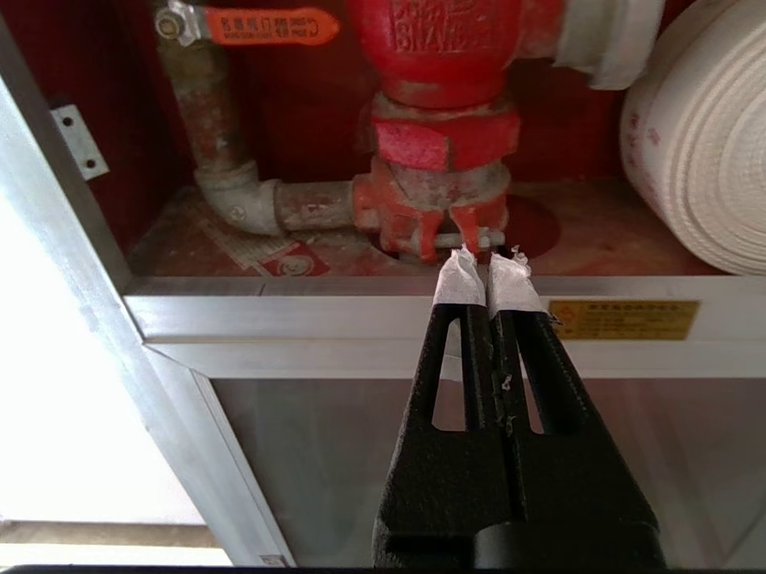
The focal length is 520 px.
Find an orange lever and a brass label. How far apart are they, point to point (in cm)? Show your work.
Orange lever: at (305, 25), depth ≈ 26.0 cm
Brass label: at (595, 319), depth ≈ 31.6 cm
Difference across the image ≈ 22.1 cm
Depth difference = 31.6 - 26.0 = 5.6 cm
Distance = √(difference across the image² + depth difference²) = √(22.1² + 5.6²) = 22.8 cm
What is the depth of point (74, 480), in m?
0.887
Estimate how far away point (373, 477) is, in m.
0.448
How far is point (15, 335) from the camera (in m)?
0.653
